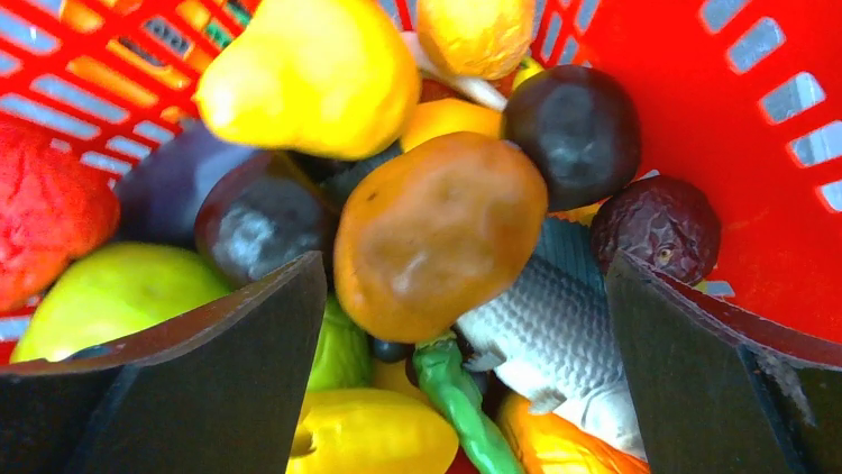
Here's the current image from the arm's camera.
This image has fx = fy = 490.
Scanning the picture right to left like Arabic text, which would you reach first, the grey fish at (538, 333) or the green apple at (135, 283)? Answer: the grey fish
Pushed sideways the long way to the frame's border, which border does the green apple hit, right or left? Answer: right
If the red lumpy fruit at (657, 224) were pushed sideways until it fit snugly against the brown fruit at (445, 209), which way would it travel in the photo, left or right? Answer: left
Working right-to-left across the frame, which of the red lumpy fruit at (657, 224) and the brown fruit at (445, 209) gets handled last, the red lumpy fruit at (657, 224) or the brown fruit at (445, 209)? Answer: the brown fruit
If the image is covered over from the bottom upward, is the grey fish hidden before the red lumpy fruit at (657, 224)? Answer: yes
